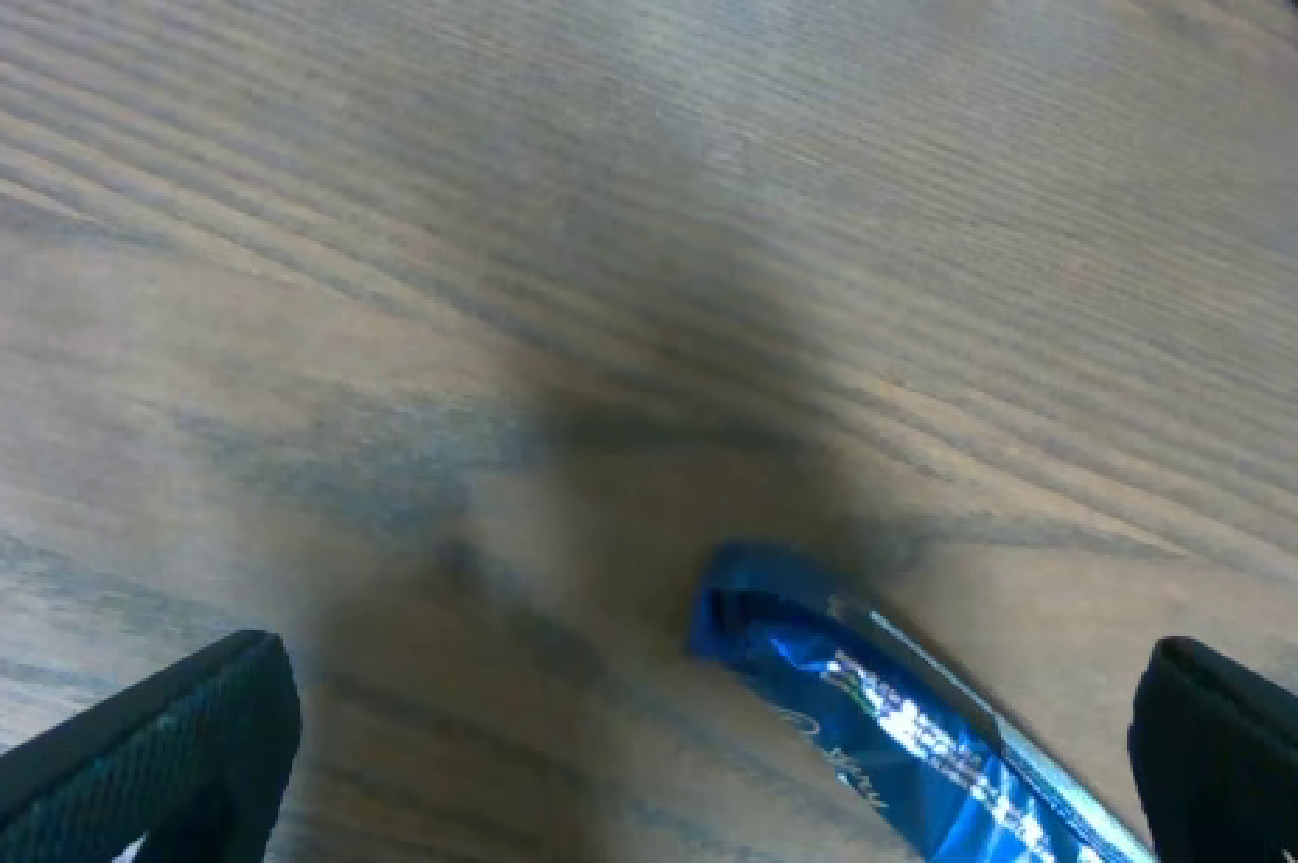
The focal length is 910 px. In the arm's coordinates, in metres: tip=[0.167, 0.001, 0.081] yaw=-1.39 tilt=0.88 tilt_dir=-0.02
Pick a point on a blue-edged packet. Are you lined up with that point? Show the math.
Blue-edged packet: at (934, 760)
Spot straight below the gripper: (582, 710)
Offset right in the image: about 0.069 m
Offset up in the image: about -0.010 m
Image right, in the arm's axes = (cos(yaw), sin(yaw)) = (cos(-1.39), sin(-1.39)) = (0.180, -0.984)
Image up, in the arm's axes = (-sin(yaw), cos(yaw)) = (0.984, 0.180)
Move = offset right * image right + offset up * image up = 0.069 * (0.180, -0.984) + (-0.010) * (0.984, 0.180) = (0.003, -0.070) m
New position = tip + move = (0.167, 0.001) + (0.003, -0.070) = (0.170, -0.069) m
Length of the move = sqrt(0.003^2 + (-0.070)^2) = 0.070 m
Lined up (within 0.02 m)? 0.070 >= 0.02, so no
